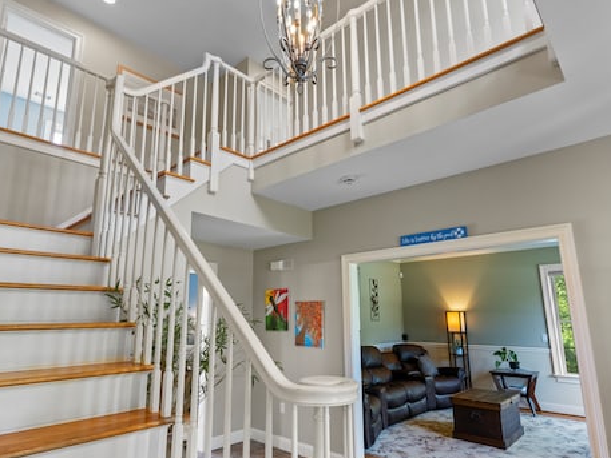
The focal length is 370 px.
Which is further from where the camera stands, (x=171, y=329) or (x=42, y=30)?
(x=42, y=30)

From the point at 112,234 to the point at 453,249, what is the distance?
275 cm

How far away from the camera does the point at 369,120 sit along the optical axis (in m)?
2.89

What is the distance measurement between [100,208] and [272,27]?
3.74 m

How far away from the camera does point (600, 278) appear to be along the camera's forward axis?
8.68ft

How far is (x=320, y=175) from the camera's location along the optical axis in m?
3.36

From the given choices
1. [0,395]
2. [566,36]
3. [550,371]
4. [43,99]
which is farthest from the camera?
[550,371]

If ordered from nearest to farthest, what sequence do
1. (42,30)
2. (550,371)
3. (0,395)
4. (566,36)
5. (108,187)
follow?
1. (0,395)
2. (566,36)
3. (108,187)
4. (42,30)
5. (550,371)

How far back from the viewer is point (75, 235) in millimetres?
2535

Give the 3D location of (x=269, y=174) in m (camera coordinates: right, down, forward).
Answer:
(-0.35, -0.52, 3.58)

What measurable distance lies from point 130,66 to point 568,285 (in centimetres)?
575

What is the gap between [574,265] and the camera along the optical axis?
2.74 m

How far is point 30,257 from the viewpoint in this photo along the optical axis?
6.85 ft

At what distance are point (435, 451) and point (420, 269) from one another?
436cm

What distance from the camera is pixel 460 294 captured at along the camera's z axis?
750 centimetres

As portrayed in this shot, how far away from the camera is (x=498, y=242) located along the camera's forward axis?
10.2ft

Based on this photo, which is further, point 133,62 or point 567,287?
point 133,62

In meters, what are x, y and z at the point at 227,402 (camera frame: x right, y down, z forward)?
(-0.30, 0.67, 1.39)

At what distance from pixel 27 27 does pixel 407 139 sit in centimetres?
478

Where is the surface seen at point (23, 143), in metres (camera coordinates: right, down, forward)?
(-2.75, -0.83, 3.51)

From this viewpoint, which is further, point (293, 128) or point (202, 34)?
point (202, 34)

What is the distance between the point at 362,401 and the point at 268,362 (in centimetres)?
331

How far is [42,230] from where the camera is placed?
7.78 feet
